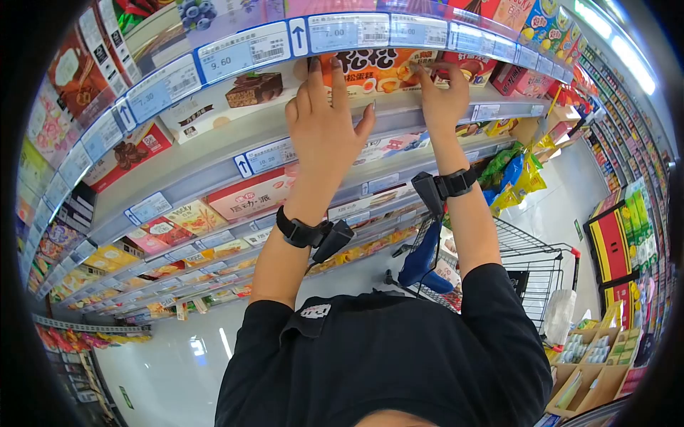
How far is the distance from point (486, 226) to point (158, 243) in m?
0.652

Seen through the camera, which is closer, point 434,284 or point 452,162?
point 452,162

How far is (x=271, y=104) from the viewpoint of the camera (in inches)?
11.38

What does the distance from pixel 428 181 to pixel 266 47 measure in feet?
0.924

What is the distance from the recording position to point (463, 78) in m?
0.263

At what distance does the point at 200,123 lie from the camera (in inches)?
10.16

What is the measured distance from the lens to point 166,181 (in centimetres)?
23.3

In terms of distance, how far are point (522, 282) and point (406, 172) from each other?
877mm

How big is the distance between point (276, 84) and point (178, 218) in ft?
0.939

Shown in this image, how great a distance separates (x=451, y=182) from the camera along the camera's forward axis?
0.301 m

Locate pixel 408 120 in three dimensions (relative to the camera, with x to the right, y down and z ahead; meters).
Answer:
(0.113, -0.181, 0.391)

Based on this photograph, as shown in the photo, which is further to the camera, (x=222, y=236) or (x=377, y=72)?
(x=222, y=236)

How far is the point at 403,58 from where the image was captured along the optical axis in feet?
0.853

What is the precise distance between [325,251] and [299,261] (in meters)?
0.040

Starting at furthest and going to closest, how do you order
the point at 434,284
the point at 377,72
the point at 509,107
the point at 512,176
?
the point at 434,284
the point at 512,176
the point at 509,107
the point at 377,72

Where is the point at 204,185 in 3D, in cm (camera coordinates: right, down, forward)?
(-20.3, -3.8, 25.8)

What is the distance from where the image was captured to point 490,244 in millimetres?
297

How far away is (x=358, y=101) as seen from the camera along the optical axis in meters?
0.311

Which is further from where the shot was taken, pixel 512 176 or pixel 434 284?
pixel 434 284

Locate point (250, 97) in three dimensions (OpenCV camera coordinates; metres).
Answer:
(-0.145, -0.169, 0.264)

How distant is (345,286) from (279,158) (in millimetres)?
1159

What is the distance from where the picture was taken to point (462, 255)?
12.69 inches

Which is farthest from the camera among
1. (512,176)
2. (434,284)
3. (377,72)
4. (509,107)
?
(434,284)
